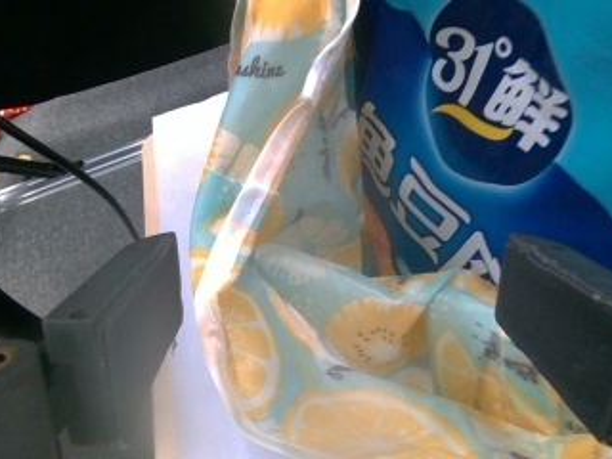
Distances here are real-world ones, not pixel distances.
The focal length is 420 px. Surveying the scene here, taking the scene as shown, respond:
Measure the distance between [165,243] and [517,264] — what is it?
3.01 inches

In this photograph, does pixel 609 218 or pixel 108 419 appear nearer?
pixel 108 419

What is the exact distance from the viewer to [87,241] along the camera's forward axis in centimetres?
123.6

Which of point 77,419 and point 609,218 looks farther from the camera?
point 609,218

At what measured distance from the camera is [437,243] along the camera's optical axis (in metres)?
0.183

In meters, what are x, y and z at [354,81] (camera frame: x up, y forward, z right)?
(0.071, 0.199, 0.023)

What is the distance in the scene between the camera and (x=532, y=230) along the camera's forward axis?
0.441 ft

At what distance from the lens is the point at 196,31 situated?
120.1 cm

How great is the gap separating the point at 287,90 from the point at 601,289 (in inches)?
3.24

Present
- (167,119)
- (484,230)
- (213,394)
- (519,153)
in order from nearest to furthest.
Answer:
1. (519,153)
2. (484,230)
3. (213,394)
4. (167,119)

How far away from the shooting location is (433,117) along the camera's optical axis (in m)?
0.163

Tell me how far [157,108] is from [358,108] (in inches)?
54.22

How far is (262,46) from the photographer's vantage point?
0.346 feet

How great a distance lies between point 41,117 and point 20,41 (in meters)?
0.466

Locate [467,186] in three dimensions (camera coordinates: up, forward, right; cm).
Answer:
(1.6, 15.6, 6.0)

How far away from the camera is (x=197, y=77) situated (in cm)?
144.8

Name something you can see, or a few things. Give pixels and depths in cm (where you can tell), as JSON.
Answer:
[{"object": "bag fabric", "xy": [347, 352]}, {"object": "packet", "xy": [517, 123], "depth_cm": 12.8}]

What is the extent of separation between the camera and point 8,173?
51.16 inches
